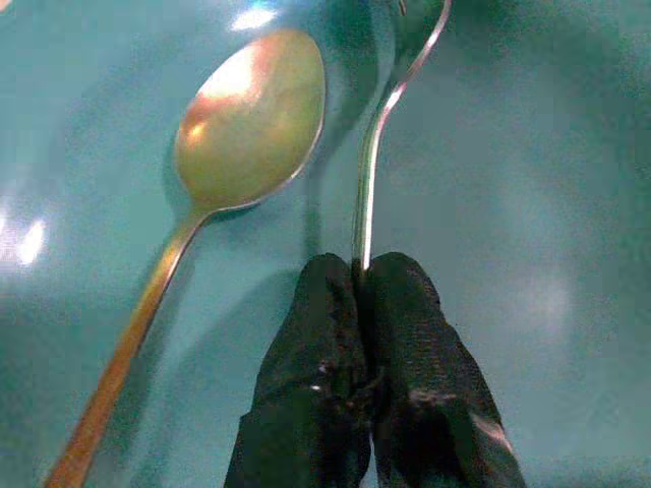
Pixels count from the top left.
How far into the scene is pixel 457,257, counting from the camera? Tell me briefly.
The depth is 10.3 centimetres.
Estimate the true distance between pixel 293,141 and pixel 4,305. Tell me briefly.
approx 8.6 centimetres
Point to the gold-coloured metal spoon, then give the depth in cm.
249,116, 11.6 centimetres
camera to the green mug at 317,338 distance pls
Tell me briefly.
I can't tell, because I don't see any green mug.
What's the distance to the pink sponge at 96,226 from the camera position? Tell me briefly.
I don't see a pink sponge.
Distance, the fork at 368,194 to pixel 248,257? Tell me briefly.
It comes to 3.6 centimetres.
